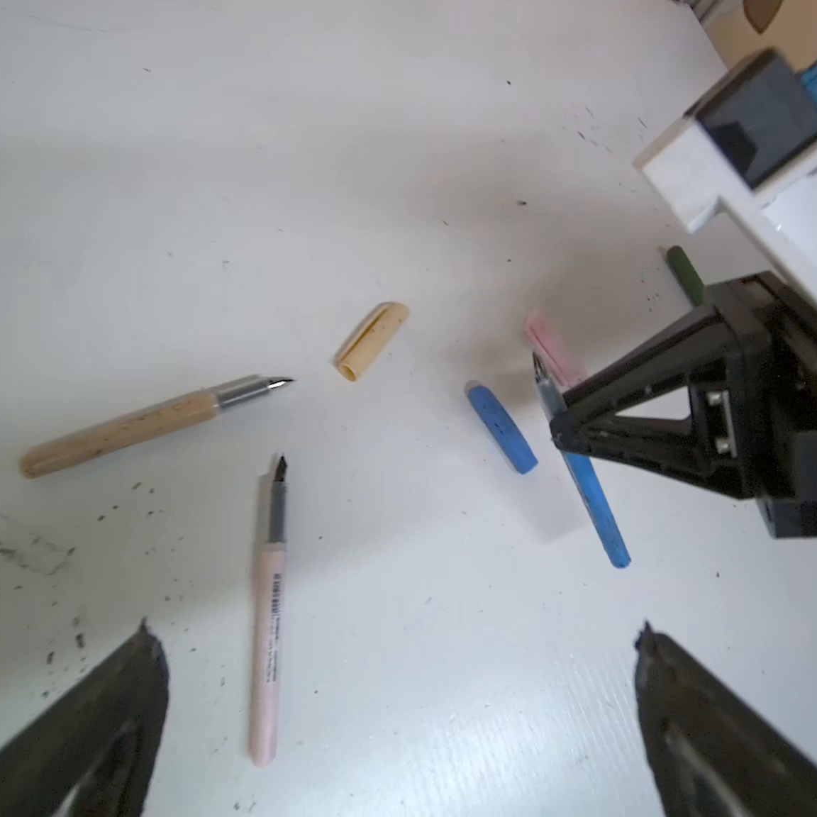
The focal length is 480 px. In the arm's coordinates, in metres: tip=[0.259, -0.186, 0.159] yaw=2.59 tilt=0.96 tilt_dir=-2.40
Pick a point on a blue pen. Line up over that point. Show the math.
Blue pen: pixel (590, 496)
Going straight down, the gripper lands at: (284, 647)
Offset right in the picture ≈ 0.144 m
Offset up in the picture ≈ 0.065 m
Picture right, in the arm's axes = (cos(yaw), sin(yaw)) = (cos(2.59), sin(2.59)) = (-0.852, 0.524)
Picture up, in the arm's axes = (-sin(yaw), cos(yaw)) = (-0.524, -0.852)
Move = offset right × picture right + offset up × picture up = 0.144 × (-0.852, 0.524) + 0.065 × (-0.524, -0.852) = (-0.157, 0.020) m
New position = tip + move = (0.259, -0.186) + (-0.157, 0.020) = (0.102, -0.166) m
Length of the move = √((-0.157)² + 0.020²) = 0.158 m
Lined up to begin with (within 0.02 m)? 0.158 ≥ 0.02, so no
